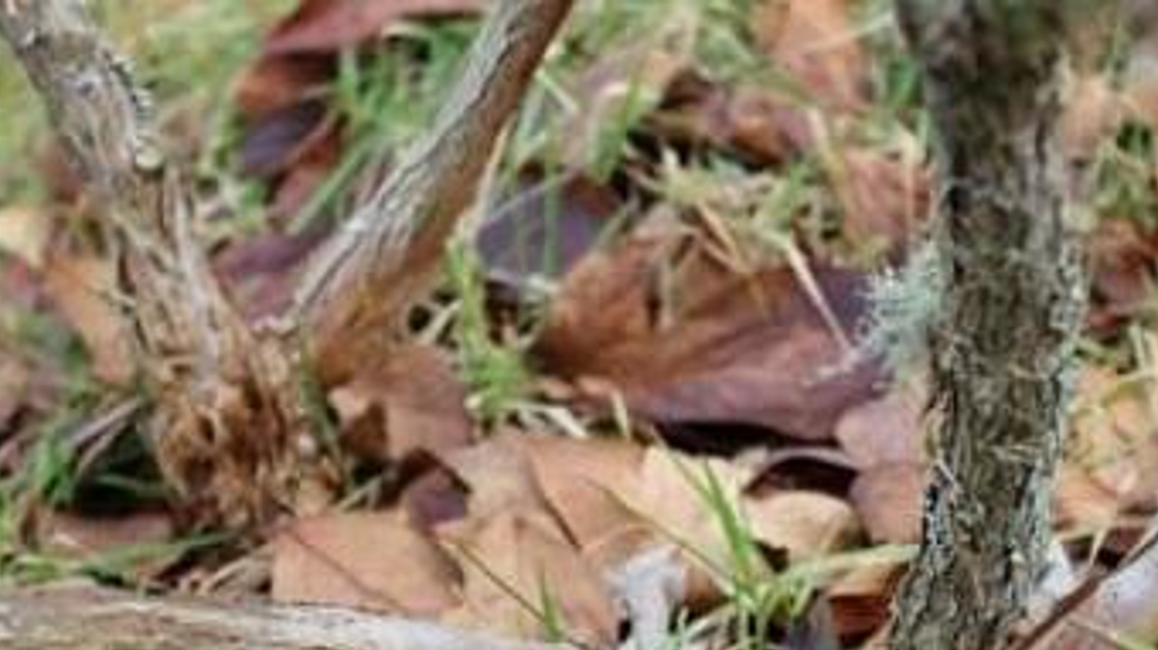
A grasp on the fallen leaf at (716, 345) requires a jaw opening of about 1.8 in.
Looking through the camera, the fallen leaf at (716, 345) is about 41.8 in away.
